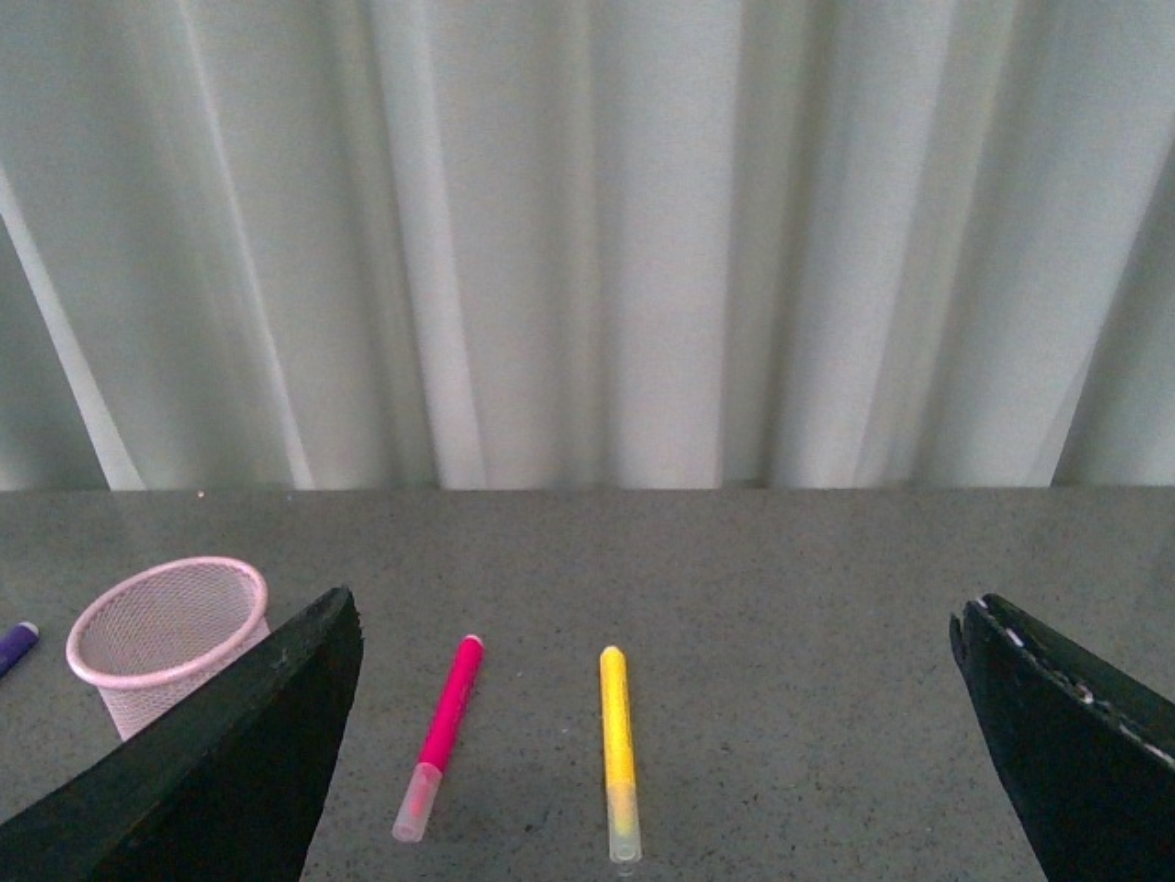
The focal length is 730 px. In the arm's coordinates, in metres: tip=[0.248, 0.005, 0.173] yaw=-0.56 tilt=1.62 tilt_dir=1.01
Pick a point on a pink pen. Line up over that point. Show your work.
Pink pen: pixel (443, 734)
Spot straight below the gripper: below the picture
Error right in the picture ≈ -0.098 m
Error up in the picture ≈ 0.210 m
Picture right, in the arm's axes = (cos(yaw), sin(yaw)) = (cos(-0.56), sin(-0.56)) = (0.847, -0.531)
Picture up, in the arm's axes = (-sin(yaw), cos(yaw)) = (0.531, 0.847)
Move = error right × picture right + error up × picture up = -0.098 × (0.847, -0.531) + 0.210 × (0.531, 0.847) = (0.029, 0.230) m
Target = tip + move = (0.248, 0.005) + (0.029, 0.230) = (0.277, 0.235) m
Distance to move = √(0.029² + 0.230²) = 0.232 m
Lined up before moving (within 0.02 m)? 0.232 ≥ 0.02, so no
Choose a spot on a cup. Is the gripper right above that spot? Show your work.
Cup: pixel (162, 636)
Spot straight below the gripper: below the picture
Error right in the picture ≈ -0.238 m
Error up in the picture ≈ 0.213 m
Picture right, in the arm's axes = (cos(yaw), sin(yaw)) = (cos(-0.56), sin(-0.56)) = (0.847, -0.531)
Picture up, in the arm's axes = (-sin(yaw), cos(yaw)) = (0.531, 0.847)
Move = error right × picture right + error up × picture up = -0.238 × (0.847, -0.531) + 0.213 × (0.531, 0.847) = (-0.088, 0.307) m
Target = tip + move = (0.248, 0.005) + (-0.088, 0.307) = (0.160, 0.312) m
Distance to move = √((-0.088)² + 0.307²) = 0.319 m
Lined up (within 0.02 m)? 0.319 ≥ 0.02, so no
